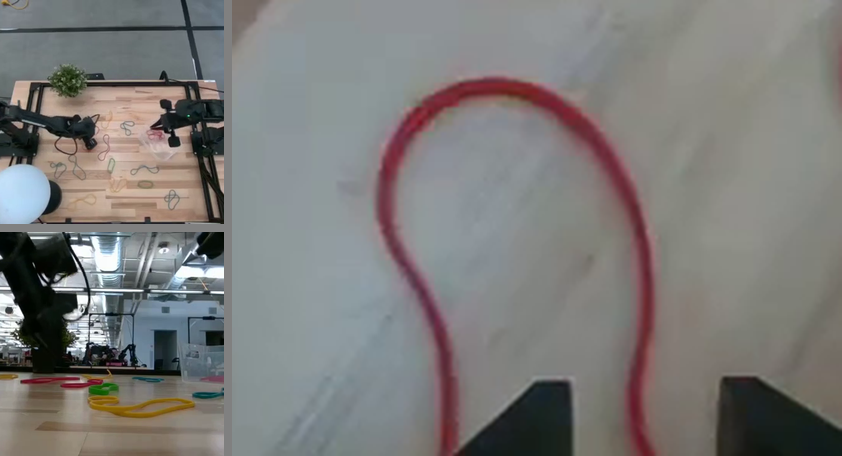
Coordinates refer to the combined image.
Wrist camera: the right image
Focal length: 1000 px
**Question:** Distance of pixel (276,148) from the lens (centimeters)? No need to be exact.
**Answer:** 16 cm, roughly.

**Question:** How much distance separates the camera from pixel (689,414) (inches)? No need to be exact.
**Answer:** That's 6 in.

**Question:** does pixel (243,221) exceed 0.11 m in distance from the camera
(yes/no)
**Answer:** Yes.

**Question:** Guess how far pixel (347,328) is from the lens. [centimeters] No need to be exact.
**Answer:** 15 cm from the camera.

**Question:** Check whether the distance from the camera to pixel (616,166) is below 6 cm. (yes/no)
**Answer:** No.

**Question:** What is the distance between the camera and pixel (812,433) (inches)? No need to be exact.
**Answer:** Its depth is about 4 in.

